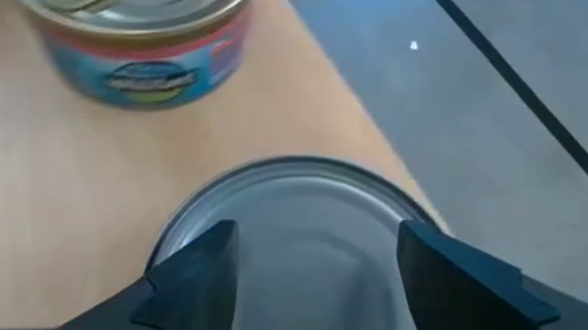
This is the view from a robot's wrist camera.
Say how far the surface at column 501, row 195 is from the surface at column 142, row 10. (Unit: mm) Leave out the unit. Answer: 1456
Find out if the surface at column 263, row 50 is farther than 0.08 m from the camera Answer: Yes
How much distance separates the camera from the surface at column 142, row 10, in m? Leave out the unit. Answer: 0.130
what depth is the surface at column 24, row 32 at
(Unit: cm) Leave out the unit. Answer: 16.5
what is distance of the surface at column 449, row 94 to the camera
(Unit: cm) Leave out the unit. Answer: 155.4
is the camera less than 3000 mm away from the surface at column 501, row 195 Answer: Yes
